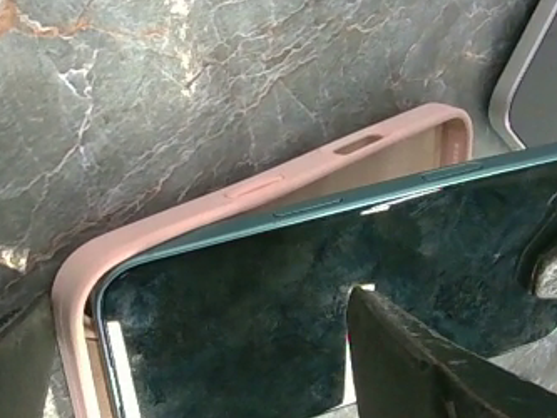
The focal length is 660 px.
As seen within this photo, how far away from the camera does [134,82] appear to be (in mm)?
145

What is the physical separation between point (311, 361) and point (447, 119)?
0.274 feet

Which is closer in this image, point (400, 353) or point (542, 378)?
point (400, 353)

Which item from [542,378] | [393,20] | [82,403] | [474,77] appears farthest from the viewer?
[542,378]

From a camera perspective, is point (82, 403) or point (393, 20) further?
point (393, 20)

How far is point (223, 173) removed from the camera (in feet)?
0.57

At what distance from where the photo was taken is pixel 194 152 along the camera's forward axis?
16.3 centimetres

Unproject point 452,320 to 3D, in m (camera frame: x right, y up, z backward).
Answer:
(0.050, -0.032, -0.195)

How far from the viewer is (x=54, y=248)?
0.471ft

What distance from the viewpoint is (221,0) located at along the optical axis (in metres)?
0.15

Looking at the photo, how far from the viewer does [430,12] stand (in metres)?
0.21

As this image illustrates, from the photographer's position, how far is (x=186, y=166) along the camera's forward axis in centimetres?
16.3

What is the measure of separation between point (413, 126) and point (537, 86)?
8.3 centimetres

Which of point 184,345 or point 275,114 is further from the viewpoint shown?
point 275,114

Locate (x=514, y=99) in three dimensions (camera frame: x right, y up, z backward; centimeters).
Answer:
(8.3, 3.9, -24.4)

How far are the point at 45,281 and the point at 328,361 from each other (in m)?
0.08

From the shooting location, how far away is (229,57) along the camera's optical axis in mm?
162

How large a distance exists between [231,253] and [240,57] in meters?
0.05

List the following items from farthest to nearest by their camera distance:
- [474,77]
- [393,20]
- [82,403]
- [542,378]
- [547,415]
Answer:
1. [542,378]
2. [474,77]
3. [393,20]
4. [82,403]
5. [547,415]

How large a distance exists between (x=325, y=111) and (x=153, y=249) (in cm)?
7.4

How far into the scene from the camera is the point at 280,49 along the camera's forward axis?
0.566ft

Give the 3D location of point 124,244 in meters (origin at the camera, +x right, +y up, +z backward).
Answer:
(-0.034, -0.008, -0.143)

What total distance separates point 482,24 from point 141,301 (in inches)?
6.24
